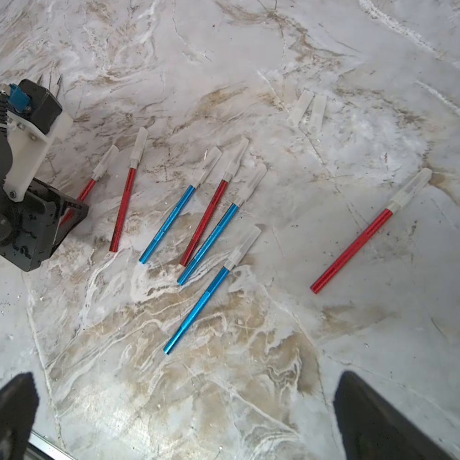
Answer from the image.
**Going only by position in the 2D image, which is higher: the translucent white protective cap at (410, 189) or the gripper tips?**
the translucent white protective cap at (410, 189)

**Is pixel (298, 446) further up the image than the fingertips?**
no

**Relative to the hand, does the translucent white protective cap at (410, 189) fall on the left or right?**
right

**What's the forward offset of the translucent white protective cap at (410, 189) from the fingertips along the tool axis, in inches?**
7.4

